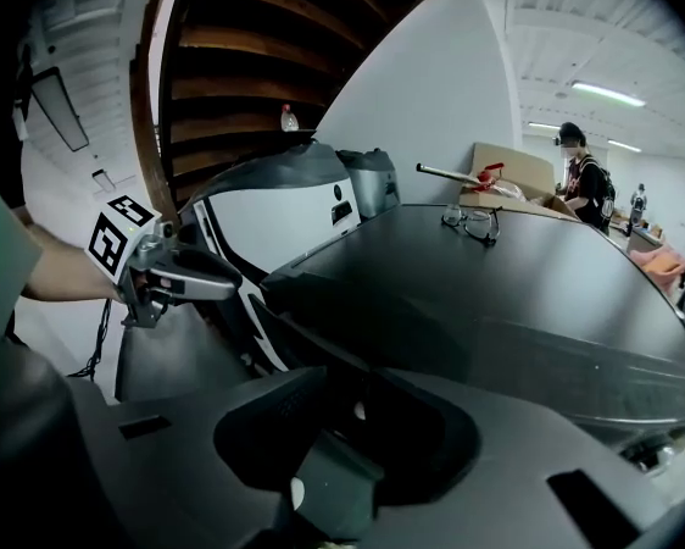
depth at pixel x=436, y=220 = 15 inches
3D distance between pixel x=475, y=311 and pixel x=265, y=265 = 20 inches
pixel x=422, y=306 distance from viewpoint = 6 inches
